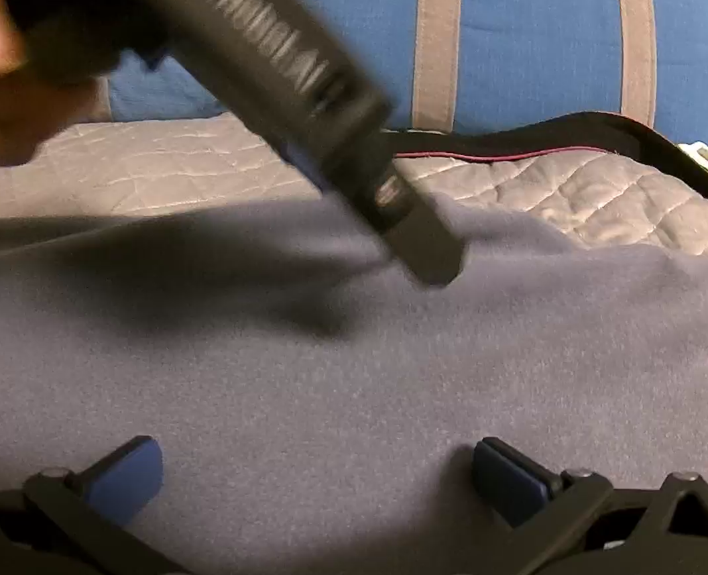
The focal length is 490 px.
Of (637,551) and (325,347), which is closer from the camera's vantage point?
(637,551)

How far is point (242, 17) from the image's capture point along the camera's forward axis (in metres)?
0.082

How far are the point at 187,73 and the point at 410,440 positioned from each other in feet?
1.641

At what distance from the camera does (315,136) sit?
0.098m

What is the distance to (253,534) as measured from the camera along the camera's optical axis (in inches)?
4.50

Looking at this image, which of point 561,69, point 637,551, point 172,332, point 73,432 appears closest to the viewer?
point 637,551

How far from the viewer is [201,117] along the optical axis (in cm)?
52.6

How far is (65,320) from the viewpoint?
0.178 m

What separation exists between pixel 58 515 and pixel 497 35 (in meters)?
0.521

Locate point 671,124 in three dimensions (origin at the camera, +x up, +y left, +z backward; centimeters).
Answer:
(18.2, -34.5, -43.6)

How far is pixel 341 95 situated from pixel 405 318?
100 millimetres

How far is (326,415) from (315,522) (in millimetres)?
46

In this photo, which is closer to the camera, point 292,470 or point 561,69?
point 292,470

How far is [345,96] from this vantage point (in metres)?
0.099

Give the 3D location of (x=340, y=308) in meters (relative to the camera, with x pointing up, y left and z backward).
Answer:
(-0.008, 0.005, -0.195)

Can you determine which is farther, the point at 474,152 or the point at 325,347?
the point at 474,152

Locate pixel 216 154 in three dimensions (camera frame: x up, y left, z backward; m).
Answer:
(0.120, 0.120, -0.417)

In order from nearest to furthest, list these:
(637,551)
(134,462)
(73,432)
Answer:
(637,551), (134,462), (73,432)

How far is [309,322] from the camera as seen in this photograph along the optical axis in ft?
0.628

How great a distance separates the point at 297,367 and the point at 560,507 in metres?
0.117

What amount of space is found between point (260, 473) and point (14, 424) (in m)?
0.084

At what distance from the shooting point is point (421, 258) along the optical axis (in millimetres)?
125

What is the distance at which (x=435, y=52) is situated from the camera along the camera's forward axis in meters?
0.463
